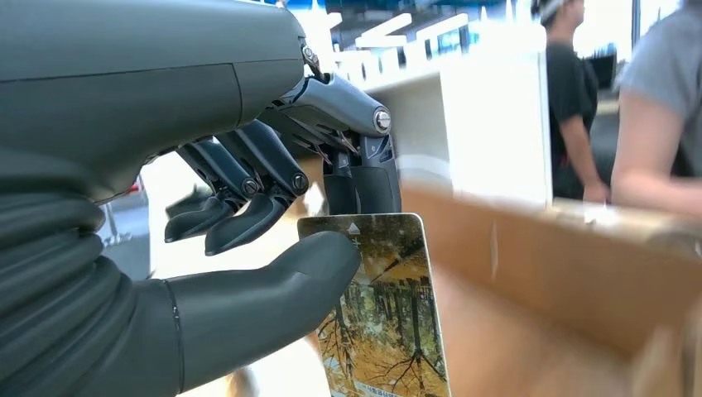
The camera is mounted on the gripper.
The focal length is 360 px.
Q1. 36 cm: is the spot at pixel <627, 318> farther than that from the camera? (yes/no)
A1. No

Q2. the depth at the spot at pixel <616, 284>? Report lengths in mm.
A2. 163 mm

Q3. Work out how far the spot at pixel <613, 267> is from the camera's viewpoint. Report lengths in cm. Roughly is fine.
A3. 16 cm

